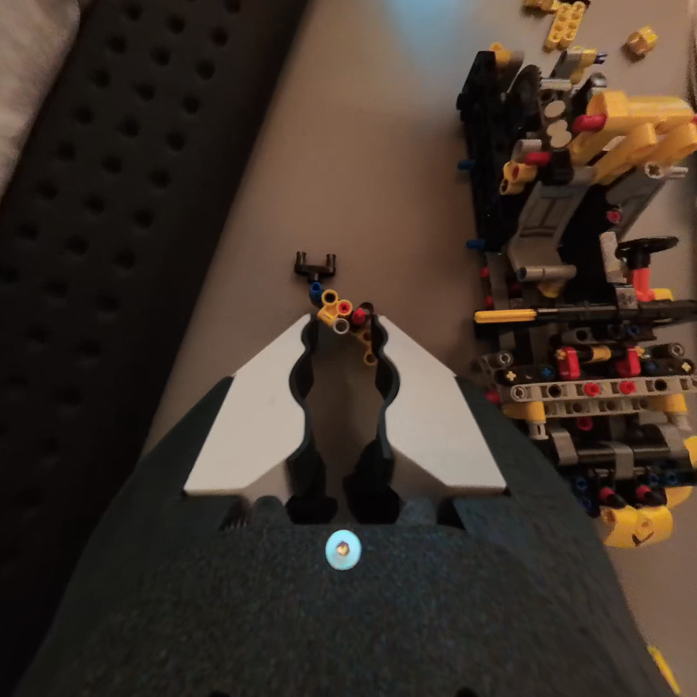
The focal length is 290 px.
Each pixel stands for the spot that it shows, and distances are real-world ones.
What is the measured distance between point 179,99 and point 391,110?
11.7 cm

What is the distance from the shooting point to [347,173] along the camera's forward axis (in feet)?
0.558

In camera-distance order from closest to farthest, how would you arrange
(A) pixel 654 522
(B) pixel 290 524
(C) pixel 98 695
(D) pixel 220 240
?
1. (C) pixel 98 695
2. (B) pixel 290 524
3. (A) pixel 654 522
4. (D) pixel 220 240

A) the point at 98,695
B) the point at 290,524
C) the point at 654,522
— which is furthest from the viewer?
the point at 654,522

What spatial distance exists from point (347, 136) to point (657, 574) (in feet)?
0.926

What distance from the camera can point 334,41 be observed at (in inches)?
7.19

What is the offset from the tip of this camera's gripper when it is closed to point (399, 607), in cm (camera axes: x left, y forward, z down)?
(-0.8, -10.9, 5.3)

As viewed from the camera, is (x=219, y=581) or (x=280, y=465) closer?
(x=219, y=581)

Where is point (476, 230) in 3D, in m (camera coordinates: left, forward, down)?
(-0.073, 0.166, -0.067)

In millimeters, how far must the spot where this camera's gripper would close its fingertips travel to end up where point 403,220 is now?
68

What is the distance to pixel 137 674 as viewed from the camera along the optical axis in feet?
0.124

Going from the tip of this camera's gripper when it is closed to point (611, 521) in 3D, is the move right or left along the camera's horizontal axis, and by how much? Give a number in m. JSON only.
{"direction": "right", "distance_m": 0.107}

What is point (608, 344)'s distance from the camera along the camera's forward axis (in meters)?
0.134

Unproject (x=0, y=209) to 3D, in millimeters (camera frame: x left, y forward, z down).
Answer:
(162, 136, -64)

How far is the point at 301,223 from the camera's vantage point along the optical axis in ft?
0.540

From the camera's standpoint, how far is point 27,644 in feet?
0.378

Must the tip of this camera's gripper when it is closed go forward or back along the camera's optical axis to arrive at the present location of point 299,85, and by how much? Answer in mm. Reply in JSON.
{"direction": "forward", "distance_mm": 25}

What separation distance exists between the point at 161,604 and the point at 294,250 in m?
0.150

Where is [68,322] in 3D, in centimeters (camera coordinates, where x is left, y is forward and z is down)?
(12.5, 13.1, -1.2)

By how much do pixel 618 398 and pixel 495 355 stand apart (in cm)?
6.2

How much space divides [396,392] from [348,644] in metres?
0.058

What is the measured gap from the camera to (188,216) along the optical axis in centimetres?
14.4

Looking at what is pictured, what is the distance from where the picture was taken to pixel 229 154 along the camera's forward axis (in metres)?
0.154

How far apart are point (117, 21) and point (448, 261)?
214 mm

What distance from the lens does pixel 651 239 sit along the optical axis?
11.9 cm

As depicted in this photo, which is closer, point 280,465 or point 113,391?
point 280,465

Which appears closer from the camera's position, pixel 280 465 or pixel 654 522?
pixel 280 465
